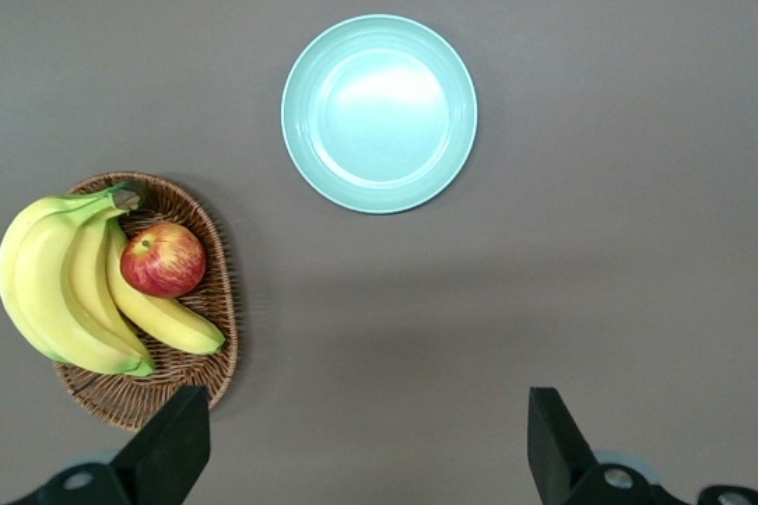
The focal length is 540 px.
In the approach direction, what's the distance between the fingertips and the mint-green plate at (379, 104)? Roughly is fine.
41 centimetres

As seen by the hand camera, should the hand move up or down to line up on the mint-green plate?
Up

